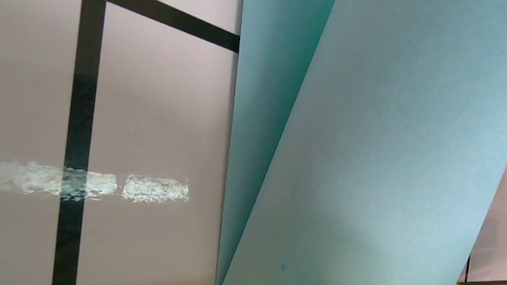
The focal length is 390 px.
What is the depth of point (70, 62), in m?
0.07
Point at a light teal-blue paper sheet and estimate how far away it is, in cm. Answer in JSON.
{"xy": [404, 124], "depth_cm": 9.9}
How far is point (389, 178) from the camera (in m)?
0.10
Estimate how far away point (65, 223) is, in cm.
6.8
